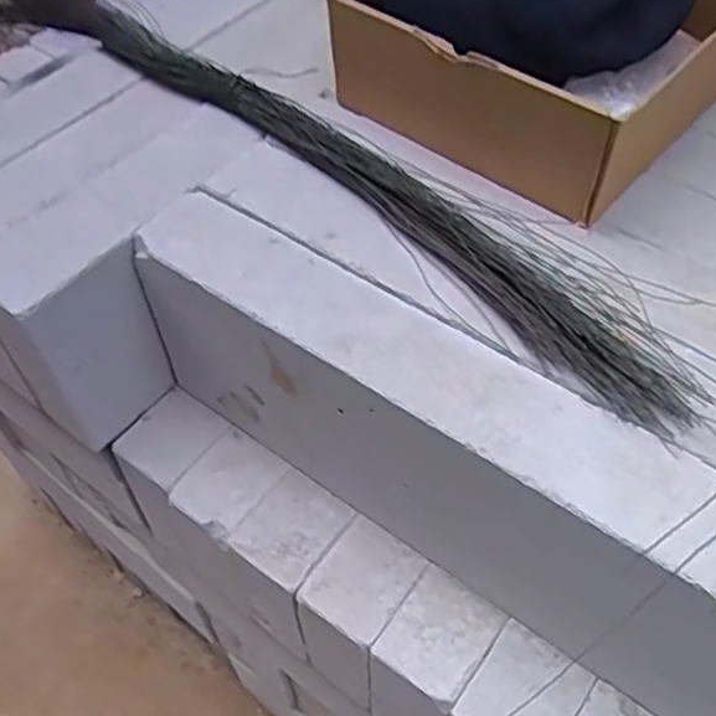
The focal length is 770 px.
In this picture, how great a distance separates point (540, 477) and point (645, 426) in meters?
0.075

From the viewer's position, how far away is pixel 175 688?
135.0cm

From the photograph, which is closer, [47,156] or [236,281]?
[236,281]

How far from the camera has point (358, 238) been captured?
567 mm

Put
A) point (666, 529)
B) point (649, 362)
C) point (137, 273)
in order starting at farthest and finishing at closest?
point (137, 273) > point (649, 362) > point (666, 529)

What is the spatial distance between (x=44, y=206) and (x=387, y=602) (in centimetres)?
41.2

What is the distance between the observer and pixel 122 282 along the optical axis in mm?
598

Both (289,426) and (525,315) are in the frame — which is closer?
(525,315)

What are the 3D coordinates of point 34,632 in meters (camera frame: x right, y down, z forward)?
(-0.607, 0.514, 1.438)

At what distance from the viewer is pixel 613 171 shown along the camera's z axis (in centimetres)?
54.6

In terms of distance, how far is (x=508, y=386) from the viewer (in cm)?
49.2

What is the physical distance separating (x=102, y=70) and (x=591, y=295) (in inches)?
19.12

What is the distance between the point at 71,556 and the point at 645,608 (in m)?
1.167

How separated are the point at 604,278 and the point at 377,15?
0.251m

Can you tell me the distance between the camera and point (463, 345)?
0.509 m

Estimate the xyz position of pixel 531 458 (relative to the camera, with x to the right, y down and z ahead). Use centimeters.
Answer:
(10.3, 6.0, 45.9)

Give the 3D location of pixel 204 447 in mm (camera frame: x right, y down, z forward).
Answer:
(-140, 81, 700)

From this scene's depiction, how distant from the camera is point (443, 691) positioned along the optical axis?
1.867 ft

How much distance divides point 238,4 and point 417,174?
0.333m

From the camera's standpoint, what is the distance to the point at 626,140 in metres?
0.525

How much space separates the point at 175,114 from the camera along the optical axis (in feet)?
2.182

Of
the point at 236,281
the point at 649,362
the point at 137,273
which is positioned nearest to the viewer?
the point at 649,362
